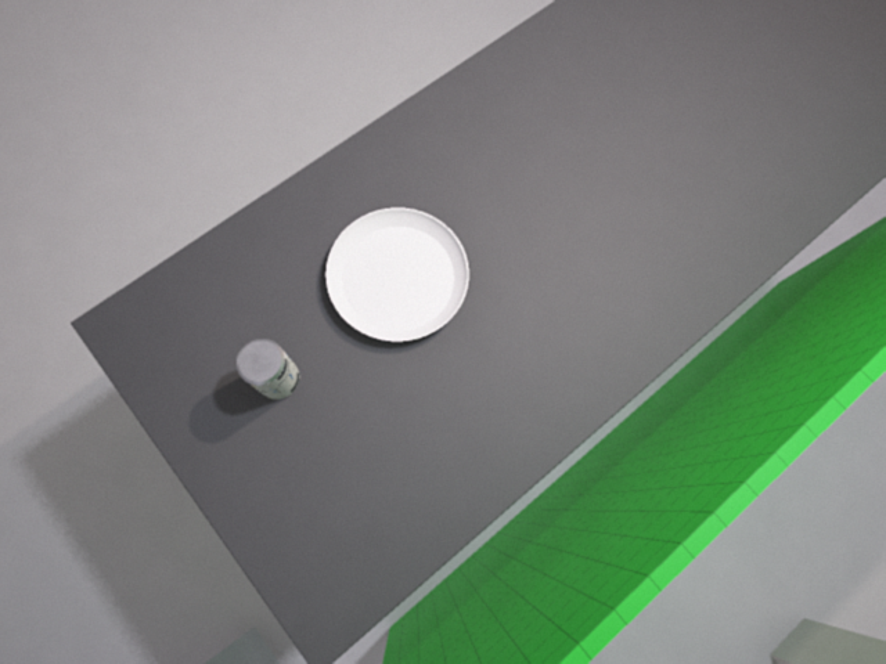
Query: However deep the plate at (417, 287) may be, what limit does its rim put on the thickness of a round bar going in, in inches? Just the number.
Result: 8.8
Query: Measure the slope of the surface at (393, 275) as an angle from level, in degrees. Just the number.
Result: 0
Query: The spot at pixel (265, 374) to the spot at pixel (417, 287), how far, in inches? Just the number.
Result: 11.5
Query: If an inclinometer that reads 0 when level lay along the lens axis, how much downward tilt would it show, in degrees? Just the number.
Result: 74
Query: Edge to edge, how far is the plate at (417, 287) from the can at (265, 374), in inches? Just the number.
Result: 4.1
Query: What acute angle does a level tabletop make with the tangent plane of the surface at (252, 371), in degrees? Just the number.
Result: 1
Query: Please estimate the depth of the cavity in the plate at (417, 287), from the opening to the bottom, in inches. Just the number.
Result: 0.9
